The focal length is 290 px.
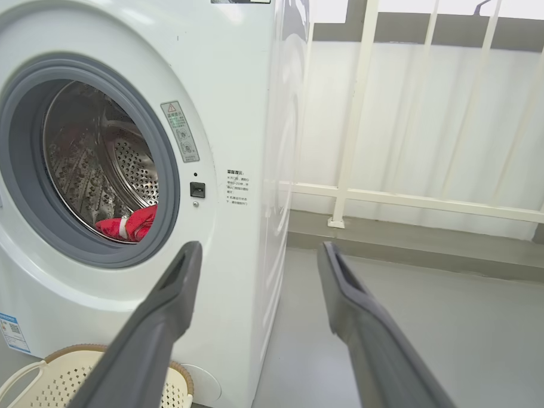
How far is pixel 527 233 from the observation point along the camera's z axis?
1242mm

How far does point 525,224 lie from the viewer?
1.230m

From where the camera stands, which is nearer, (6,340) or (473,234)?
(6,340)

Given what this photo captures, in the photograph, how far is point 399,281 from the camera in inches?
41.55

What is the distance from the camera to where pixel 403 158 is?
1145mm

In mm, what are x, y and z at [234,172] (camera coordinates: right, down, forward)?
(-48, -39, 363)

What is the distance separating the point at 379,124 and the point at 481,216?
58.9cm

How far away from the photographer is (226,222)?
0.389m

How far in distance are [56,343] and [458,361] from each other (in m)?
0.925

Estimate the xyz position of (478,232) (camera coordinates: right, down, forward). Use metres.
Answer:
(0.863, 0.118, 1.270)

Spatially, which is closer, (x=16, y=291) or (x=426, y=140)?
(x=16, y=291)

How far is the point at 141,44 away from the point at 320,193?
922 millimetres

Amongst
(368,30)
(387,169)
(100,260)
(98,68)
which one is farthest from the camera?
(387,169)

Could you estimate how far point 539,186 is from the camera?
1.152 m

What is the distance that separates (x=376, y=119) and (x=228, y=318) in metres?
0.952

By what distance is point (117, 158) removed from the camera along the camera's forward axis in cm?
77.1

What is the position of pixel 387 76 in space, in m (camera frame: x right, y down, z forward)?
(0.413, -0.457, 1.067)

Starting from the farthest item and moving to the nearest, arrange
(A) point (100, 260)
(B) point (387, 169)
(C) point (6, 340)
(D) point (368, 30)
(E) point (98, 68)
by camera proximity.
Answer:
(B) point (387, 169) → (D) point (368, 30) → (C) point (6, 340) → (A) point (100, 260) → (E) point (98, 68)

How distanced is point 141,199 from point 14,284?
0.353 metres

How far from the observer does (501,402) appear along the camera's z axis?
0.636m

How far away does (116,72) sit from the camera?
36.3 cm

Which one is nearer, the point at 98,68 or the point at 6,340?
the point at 98,68

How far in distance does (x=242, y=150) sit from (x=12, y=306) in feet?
1.954
